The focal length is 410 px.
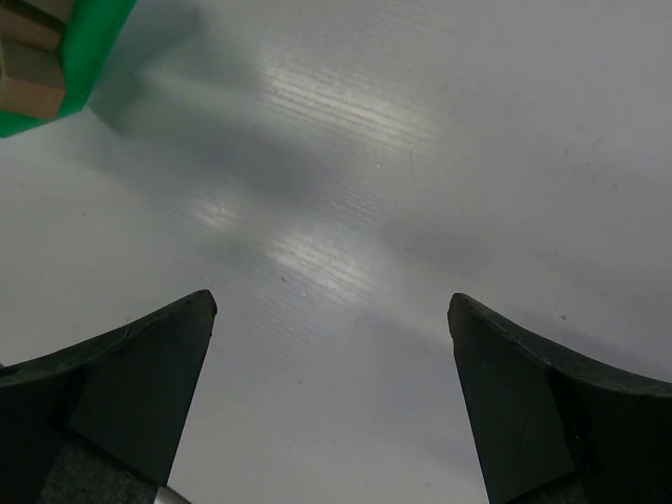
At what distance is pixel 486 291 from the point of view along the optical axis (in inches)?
8.92

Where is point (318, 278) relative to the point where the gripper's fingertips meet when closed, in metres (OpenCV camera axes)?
(-0.011, 0.000, 0.109)

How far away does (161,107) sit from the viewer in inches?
11.20

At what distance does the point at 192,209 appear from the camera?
284mm

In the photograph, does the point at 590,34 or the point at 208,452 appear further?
the point at 208,452

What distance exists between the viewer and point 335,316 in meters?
0.257

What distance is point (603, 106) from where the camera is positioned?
0.200 meters

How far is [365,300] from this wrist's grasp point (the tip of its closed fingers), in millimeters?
103

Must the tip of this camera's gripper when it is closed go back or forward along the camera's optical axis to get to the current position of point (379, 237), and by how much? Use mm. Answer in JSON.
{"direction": "forward", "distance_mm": 94}

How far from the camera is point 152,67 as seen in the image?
0.930ft

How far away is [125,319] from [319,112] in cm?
21.5

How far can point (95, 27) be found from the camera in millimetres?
248

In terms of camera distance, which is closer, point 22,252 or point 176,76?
point 176,76

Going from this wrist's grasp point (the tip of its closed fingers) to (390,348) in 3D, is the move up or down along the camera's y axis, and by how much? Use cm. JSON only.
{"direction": "down", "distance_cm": 4.1}

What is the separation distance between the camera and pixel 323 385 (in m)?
0.264

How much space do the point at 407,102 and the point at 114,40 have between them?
219 mm

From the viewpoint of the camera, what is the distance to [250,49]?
258 millimetres

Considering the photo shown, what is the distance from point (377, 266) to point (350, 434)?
0.110 metres

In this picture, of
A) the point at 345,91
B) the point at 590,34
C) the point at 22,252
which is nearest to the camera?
the point at 590,34

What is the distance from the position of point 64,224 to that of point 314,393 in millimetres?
240

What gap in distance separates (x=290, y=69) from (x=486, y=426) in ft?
0.732

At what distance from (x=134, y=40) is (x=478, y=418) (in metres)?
0.318

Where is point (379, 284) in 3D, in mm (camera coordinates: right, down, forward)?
(21, 20, 246)

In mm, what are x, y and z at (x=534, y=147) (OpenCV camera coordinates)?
(98, -53, 212)

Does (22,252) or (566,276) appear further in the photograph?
(22,252)

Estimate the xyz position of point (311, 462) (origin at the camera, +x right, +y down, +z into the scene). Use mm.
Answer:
(-22, 142, 273)

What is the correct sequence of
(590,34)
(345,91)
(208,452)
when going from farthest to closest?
(208,452), (345,91), (590,34)
